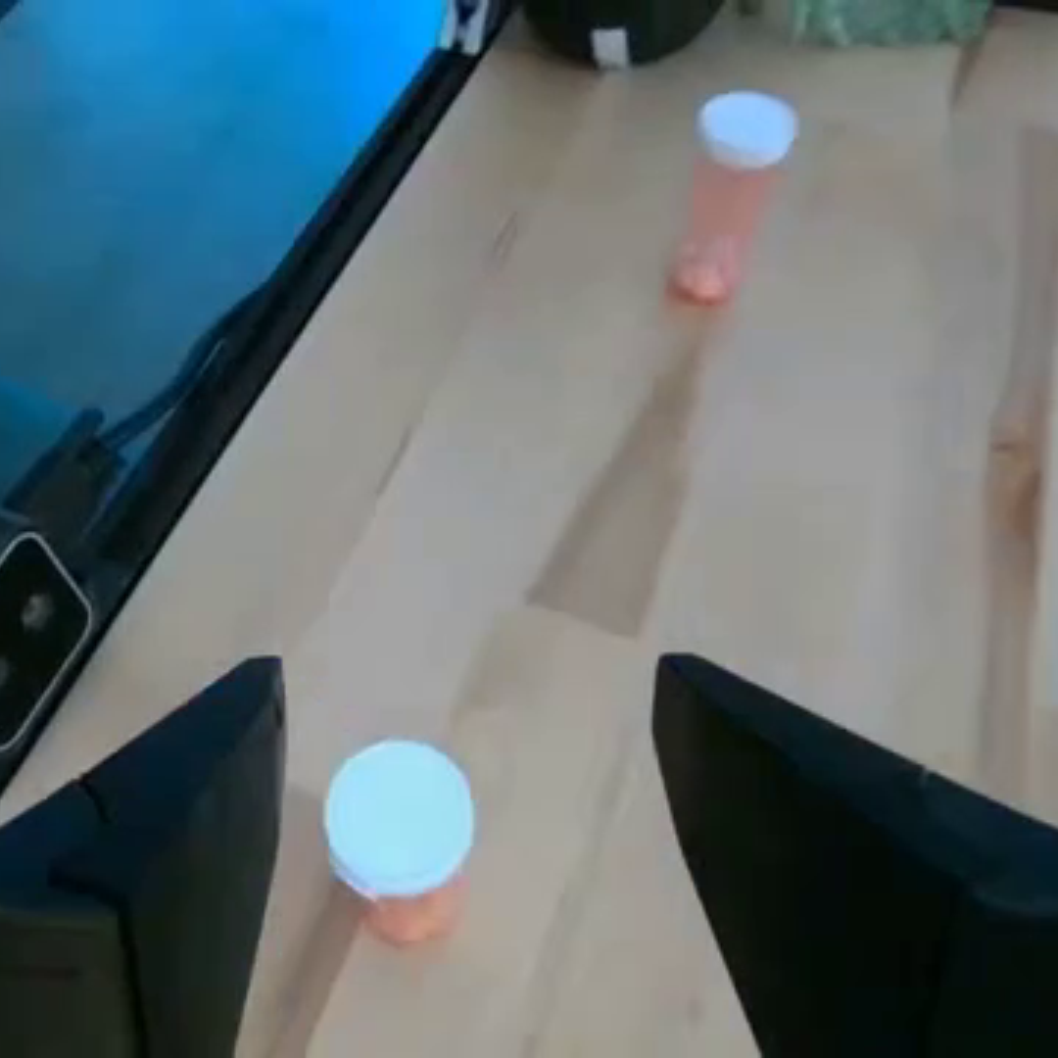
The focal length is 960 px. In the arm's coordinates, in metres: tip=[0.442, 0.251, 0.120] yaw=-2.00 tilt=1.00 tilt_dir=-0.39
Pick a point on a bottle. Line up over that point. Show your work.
Bottle: pixel (745, 121)
Where the gripper would land: (477, 951)
Error right in the picture ≈ 0.086 m
Error up in the picture ≈ 0.206 m
Picture right, in the arm's axes = (cos(yaw), sin(yaw)) = (cos(-2.00), sin(-2.00)) = (-0.416, -0.909)
Picture up, in the arm's axes = (-sin(yaw), cos(yaw)) = (0.909, -0.416)
Move = error right × picture right + error up × picture up = 0.086 × (-0.416, -0.909) + 0.206 × (0.909, -0.416) = (0.151, -0.164) m
Target = tip + move = (0.442, 0.251) + (0.151, -0.164) = (0.593, 0.087) m
Distance to move = √(0.151² + (-0.164)²) = 0.223 m
Lined up before moving (within 0.02 m)? 0.223 ≥ 0.02, so no
